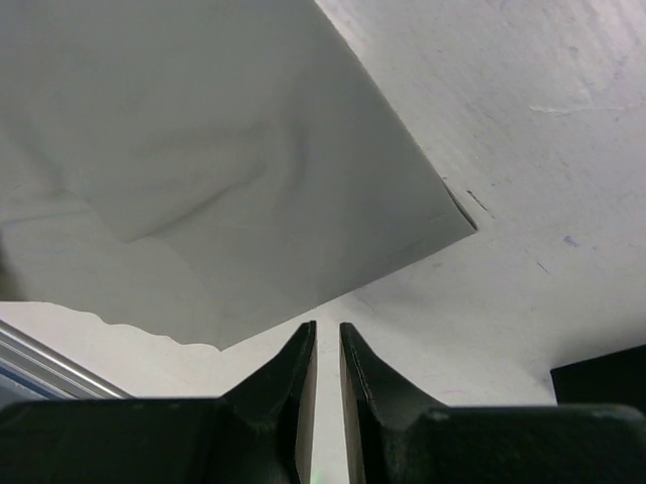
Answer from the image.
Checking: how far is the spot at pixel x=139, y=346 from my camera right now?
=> roughly 0.233 m
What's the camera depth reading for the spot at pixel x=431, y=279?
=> roughly 0.147 m
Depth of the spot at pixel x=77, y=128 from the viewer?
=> roughly 0.139 m
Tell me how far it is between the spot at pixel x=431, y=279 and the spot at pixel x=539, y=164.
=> roughly 0.055 m
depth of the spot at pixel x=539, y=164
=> roughly 0.110 m
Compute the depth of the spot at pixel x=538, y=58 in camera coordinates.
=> roughly 0.094 m
